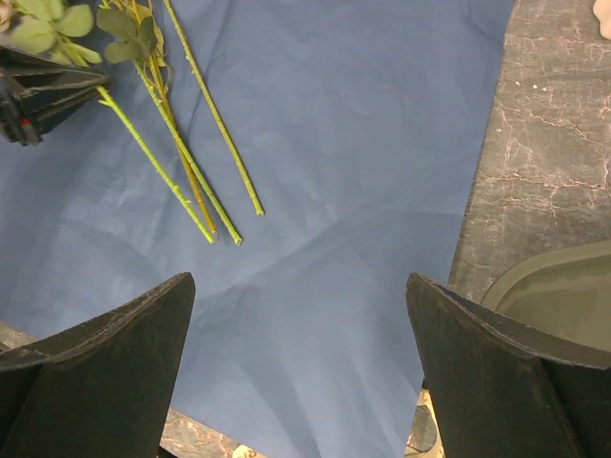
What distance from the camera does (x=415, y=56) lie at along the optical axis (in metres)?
0.329

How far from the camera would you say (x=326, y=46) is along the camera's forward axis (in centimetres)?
35.1

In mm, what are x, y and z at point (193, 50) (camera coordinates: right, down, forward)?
(-115, -185, 387)

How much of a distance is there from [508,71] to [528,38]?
1.26 inches

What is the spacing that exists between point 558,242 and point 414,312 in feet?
0.690

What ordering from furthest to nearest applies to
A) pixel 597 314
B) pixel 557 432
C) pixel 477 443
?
pixel 597 314 → pixel 477 443 → pixel 557 432

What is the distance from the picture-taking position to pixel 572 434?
2.39 inches

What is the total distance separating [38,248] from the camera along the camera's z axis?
40.0 centimetres

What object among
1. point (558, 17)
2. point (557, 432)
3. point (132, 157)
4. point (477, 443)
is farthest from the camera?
point (132, 157)

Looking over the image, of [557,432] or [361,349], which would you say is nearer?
[557,432]

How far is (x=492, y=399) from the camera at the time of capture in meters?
0.083

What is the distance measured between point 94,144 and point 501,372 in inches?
17.23

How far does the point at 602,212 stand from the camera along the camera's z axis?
28.0cm

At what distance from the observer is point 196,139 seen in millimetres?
372

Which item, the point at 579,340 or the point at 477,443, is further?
the point at 579,340

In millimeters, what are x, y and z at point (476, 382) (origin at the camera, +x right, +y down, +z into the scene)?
(41, 37, 90)

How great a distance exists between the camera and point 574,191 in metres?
0.286

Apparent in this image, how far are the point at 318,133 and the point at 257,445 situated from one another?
0.263 m

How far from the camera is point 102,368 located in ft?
0.267

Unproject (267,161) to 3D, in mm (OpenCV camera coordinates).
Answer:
(-35, -63, 351)

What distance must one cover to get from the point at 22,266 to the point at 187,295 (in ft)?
1.219

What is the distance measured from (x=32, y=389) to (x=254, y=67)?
357 millimetres

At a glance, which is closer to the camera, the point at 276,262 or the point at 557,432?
the point at 557,432
